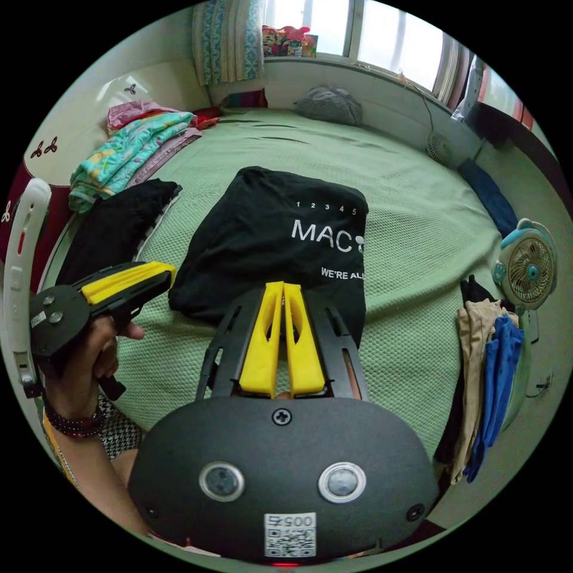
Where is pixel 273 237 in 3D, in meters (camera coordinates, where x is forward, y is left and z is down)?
(0.256, 0.022, -0.083)

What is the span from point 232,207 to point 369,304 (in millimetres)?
286

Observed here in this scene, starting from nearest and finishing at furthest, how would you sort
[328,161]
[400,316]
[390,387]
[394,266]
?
[390,387] → [400,316] → [394,266] → [328,161]

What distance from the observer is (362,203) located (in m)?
0.271

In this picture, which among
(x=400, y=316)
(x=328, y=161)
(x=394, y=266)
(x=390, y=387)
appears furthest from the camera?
(x=328, y=161)

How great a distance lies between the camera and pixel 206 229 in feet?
0.832

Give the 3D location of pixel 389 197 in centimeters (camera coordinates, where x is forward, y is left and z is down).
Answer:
(35.5, -27.0, -24.5)

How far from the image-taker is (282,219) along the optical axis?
0.272 meters

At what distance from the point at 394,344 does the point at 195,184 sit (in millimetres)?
564

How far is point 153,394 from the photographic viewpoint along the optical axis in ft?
0.594

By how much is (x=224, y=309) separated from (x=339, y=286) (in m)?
0.170

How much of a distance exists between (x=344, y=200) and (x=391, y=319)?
0.741 ft

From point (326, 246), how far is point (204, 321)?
0.218 meters

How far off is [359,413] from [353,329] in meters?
0.175

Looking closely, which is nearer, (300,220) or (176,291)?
(176,291)

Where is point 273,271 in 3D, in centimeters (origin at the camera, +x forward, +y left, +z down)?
(23.9, 2.1, -2.6)

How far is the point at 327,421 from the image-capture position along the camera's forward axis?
43 mm

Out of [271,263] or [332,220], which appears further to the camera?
[332,220]

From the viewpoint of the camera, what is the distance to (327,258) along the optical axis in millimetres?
258

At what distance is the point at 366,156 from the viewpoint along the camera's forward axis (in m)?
0.483

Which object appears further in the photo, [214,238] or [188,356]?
[214,238]

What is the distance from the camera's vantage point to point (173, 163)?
43.0 centimetres

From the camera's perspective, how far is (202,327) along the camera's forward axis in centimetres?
21.4
